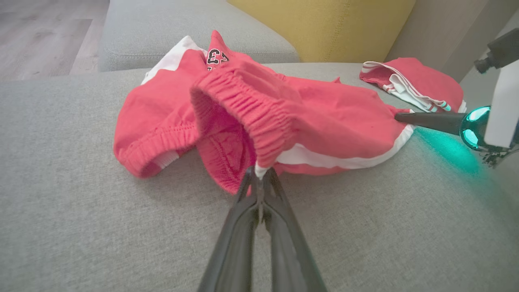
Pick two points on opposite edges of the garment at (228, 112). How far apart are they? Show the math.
Actual size: about 29.9 cm
Edge pixels: (128, 95), (404, 143)
Apparent size = sqrt((404 - 128)^2 + (143 - 95)^2) = 280 px
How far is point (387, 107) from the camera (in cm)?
28.3
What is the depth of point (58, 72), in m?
0.941
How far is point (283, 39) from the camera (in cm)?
66.7
